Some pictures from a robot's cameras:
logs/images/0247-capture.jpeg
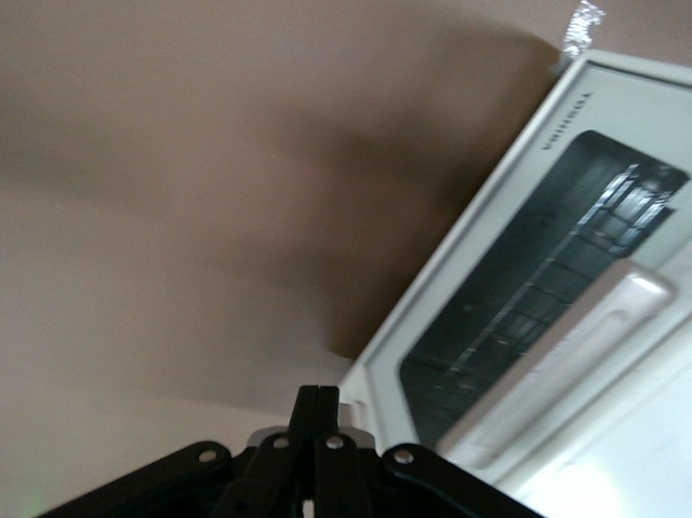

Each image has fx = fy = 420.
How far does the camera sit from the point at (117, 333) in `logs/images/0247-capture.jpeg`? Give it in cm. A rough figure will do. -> 37
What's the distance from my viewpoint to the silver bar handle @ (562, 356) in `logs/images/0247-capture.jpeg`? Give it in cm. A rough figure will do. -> 18
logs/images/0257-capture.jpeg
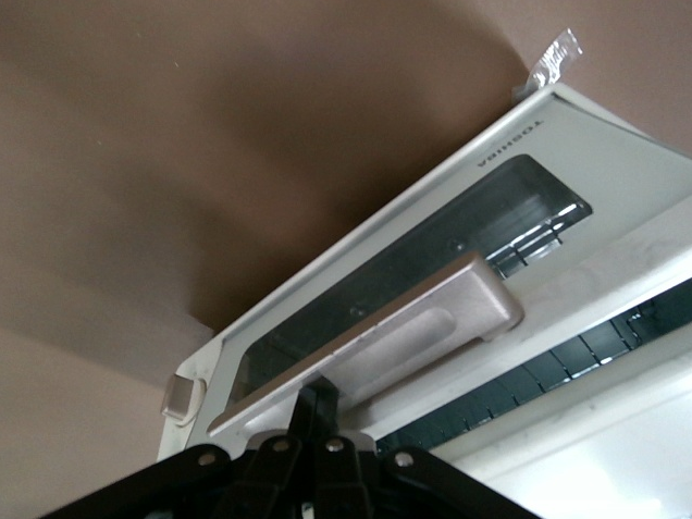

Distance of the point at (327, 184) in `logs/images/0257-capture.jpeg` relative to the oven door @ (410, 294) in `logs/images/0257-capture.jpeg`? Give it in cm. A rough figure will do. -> 17
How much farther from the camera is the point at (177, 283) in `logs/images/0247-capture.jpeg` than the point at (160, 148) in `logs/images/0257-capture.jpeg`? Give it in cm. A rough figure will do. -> 8
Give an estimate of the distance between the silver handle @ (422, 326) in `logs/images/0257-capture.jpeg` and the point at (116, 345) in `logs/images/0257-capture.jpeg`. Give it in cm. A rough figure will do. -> 33
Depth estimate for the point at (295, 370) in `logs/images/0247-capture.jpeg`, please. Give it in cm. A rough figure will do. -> 43
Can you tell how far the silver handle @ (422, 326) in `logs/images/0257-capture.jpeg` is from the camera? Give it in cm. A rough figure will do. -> 15
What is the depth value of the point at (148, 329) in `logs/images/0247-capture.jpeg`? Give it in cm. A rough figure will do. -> 37
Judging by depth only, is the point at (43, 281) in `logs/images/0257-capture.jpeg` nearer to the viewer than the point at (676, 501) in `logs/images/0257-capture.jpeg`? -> No
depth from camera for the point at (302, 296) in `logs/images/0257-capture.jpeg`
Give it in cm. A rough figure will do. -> 30
